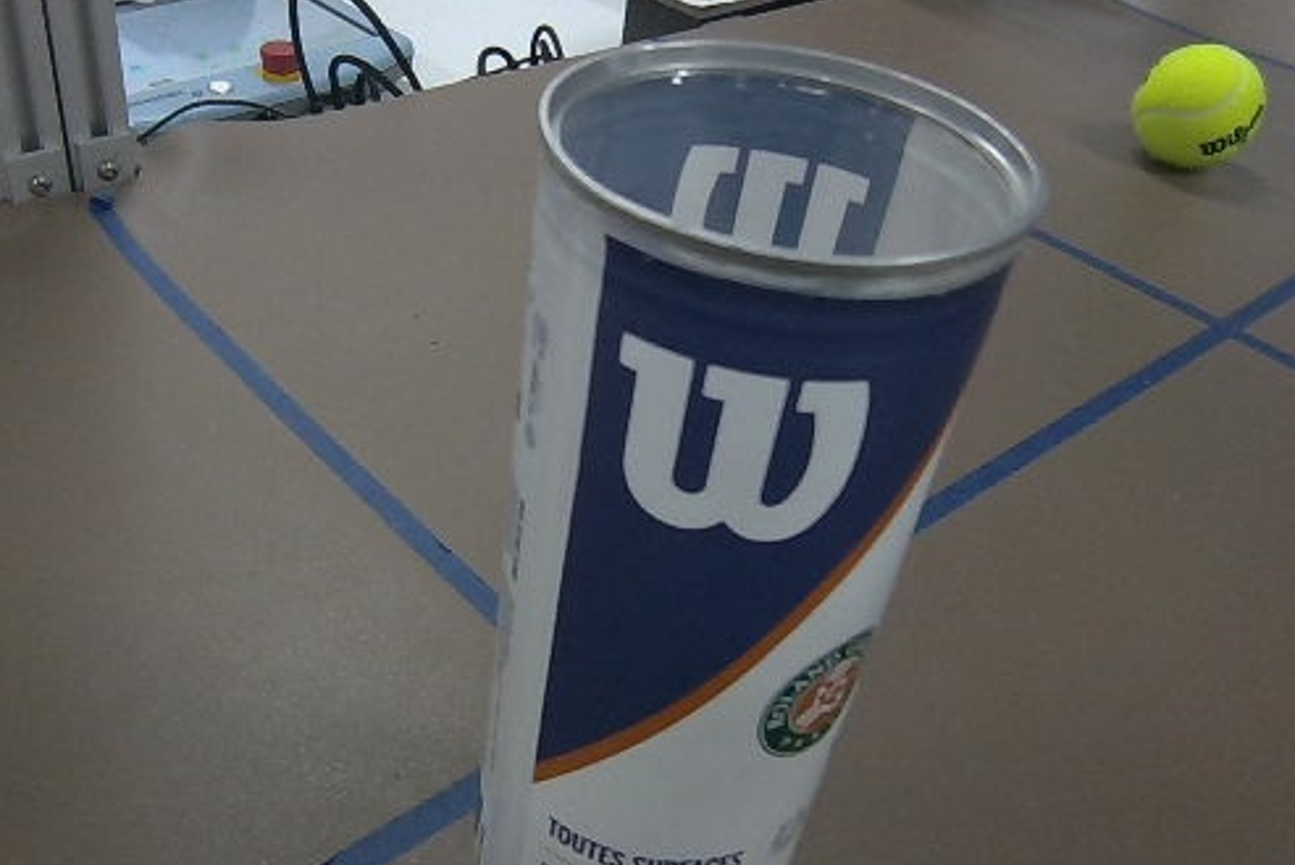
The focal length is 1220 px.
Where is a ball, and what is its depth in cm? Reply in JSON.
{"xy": [1199, 109], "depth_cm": 67.1}
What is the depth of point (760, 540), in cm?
18.7
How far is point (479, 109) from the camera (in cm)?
69.1
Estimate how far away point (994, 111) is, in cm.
75.2
